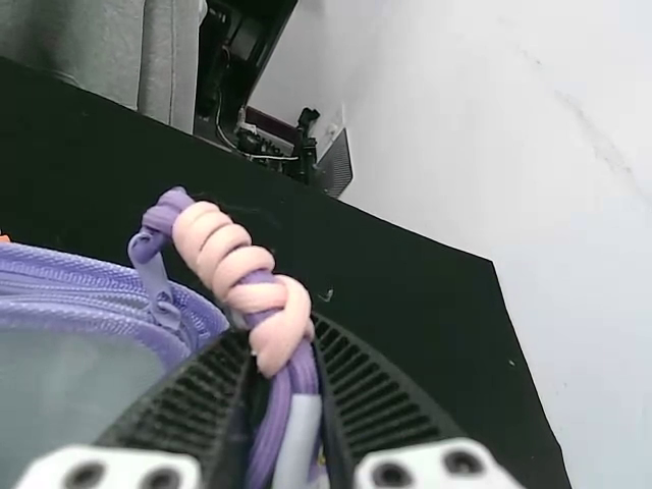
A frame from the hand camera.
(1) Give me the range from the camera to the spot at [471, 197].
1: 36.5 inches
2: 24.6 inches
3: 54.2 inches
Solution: 1
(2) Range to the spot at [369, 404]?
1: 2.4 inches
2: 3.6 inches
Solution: 2
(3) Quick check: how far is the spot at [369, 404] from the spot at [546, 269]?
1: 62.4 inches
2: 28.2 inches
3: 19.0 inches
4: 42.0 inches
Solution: 2
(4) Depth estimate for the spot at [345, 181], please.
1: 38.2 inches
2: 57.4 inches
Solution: 2
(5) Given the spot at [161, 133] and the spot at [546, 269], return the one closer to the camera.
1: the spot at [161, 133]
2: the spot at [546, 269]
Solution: 1
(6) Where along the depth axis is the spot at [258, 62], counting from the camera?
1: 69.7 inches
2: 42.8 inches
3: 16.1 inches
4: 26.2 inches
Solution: 1
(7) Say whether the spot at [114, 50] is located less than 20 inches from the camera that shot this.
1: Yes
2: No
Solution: 2
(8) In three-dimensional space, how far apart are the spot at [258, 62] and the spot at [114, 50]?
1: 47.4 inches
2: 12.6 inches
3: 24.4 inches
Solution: 1
